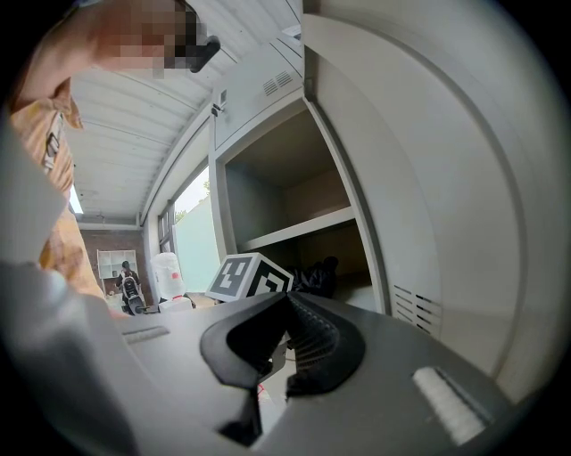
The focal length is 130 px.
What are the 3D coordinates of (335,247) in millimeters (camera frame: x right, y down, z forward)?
(191, 82, 515)

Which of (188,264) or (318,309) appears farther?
(188,264)

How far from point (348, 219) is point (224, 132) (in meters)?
0.341

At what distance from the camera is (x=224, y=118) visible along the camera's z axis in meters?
0.279

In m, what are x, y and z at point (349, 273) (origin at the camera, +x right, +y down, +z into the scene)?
(0.243, 0.186, 0.484)

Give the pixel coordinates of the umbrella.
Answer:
(317, 277)

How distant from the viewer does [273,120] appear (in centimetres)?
22.0

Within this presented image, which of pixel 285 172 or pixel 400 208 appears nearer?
pixel 400 208

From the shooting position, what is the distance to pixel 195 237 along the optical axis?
1.638 m

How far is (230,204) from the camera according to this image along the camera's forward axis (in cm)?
28.9

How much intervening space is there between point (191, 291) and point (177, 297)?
97.7 cm

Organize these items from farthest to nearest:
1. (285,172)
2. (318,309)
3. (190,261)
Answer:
(190,261) → (285,172) → (318,309)

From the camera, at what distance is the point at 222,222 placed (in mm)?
261

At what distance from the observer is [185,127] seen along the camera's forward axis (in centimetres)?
118.5

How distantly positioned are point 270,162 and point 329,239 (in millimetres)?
359

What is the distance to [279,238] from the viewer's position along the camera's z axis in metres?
0.257

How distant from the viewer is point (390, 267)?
0.388 feet

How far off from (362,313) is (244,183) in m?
0.368
